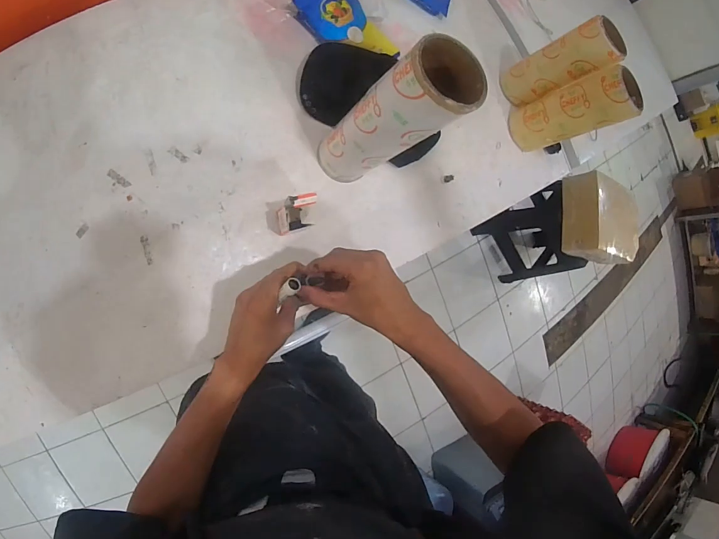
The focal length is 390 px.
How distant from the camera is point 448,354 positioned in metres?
0.41

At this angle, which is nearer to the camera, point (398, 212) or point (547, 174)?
point (398, 212)

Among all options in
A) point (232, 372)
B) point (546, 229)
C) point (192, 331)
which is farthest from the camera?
point (546, 229)

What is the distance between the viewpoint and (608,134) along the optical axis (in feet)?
6.68

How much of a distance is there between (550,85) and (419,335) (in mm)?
620

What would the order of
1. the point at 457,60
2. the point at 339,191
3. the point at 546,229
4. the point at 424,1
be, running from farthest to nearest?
1. the point at 546,229
2. the point at 424,1
3. the point at 339,191
4. the point at 457,60

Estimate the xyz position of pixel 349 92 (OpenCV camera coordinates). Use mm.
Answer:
(-9, -304, 617)

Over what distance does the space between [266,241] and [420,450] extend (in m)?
1.45

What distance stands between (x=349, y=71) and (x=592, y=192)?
978mm

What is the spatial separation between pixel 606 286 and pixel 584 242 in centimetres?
117.4

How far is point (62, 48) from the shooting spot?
0.42 m

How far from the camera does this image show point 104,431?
1.12 meters

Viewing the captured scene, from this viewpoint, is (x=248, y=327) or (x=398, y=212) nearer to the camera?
(x=248, y=327)

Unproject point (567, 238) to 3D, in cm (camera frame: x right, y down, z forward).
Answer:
(75.4, -10.5, 123.7)

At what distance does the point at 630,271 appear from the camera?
2.15 m

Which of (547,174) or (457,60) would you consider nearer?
(457,60)

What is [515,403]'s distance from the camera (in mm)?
392

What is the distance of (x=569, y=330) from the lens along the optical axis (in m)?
1.90

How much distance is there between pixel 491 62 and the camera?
767 millimetres

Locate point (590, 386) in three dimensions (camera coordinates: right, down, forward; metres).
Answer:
(1.455, 0.701, 1.992)

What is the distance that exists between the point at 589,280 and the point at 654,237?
1.00m

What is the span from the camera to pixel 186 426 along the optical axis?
375mm

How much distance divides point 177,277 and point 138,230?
9.4cm
